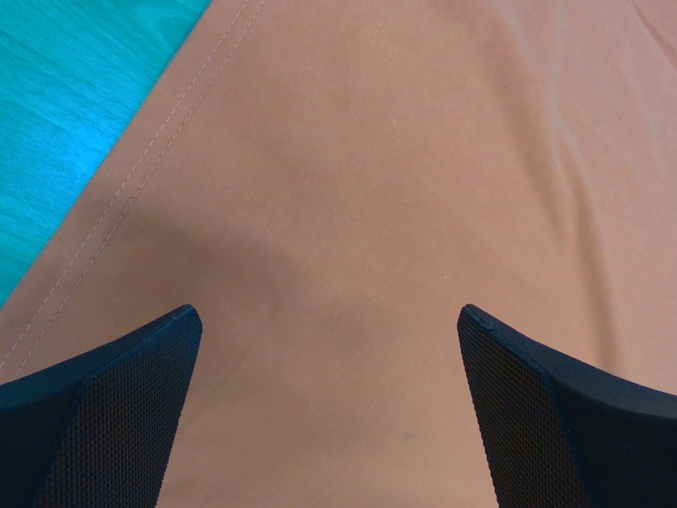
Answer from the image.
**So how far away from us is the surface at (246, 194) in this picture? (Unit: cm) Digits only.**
20.3

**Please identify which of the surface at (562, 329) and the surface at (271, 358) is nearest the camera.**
surface at (271, 358)

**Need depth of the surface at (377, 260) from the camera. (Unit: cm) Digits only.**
22.9

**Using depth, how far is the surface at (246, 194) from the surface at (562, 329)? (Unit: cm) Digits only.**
20.6

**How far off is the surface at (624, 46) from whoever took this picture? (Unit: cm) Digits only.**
29.0

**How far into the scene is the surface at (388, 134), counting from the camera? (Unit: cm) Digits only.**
22.8

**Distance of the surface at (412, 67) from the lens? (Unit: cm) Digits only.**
23.2

